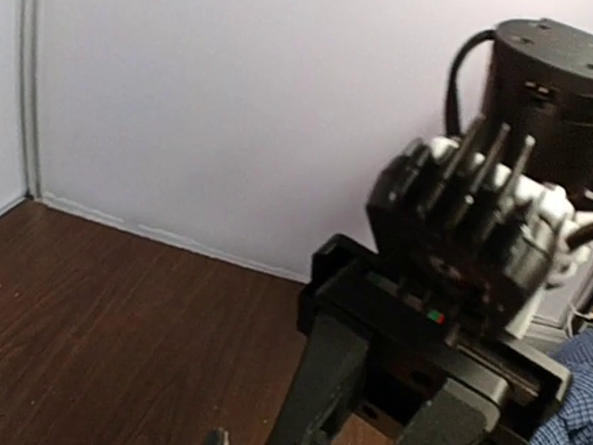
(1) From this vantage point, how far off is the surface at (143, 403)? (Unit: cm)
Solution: about 44.6 centimeters
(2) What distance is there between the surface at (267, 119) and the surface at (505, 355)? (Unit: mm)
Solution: about 555 millimeters
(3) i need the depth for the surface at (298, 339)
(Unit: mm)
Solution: about 587 millimeters
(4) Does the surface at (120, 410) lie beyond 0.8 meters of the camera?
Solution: no
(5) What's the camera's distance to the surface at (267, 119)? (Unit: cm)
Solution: about 64.8 centimeters
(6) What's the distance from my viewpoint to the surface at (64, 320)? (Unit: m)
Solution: about 0.518 meters
